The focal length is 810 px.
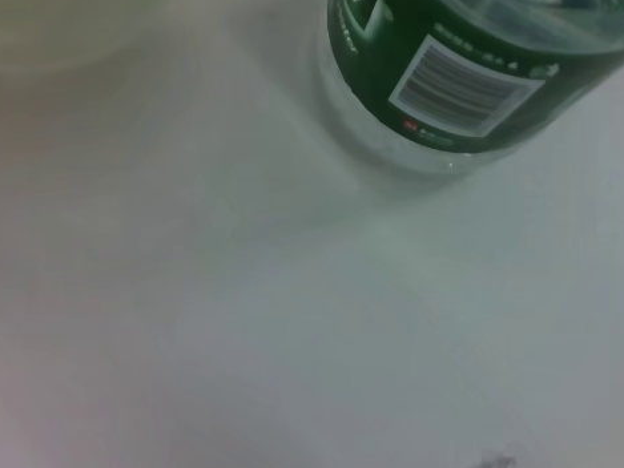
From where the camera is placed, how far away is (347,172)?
0.201 metres

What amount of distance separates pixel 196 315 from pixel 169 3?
0.078 meters

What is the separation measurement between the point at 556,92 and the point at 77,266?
0.113 m

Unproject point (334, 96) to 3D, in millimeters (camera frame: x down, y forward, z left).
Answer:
(-32, 187, -5)

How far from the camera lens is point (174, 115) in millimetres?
199

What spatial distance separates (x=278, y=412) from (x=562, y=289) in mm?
77

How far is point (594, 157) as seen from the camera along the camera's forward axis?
209 millimetres

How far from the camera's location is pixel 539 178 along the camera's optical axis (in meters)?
0.206

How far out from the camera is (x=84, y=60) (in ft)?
0.648

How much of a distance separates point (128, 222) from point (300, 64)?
5.8 cm

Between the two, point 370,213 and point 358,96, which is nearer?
point 358,96

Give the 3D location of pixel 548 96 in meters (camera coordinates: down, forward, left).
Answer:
(-0.025, 0.144, -0.042)

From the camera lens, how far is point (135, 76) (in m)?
0.199

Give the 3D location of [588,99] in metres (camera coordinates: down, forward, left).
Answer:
(-0.036, 0.212, -0.073)

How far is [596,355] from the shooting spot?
200mm

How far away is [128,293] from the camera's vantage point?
19.0 cm

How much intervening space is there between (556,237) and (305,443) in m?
0.081

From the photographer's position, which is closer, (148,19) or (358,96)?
(358,96)

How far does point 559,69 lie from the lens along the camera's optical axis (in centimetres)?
13.2

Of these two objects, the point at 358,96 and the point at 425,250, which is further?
the point at 425,250

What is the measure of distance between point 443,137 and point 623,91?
0.071 meters
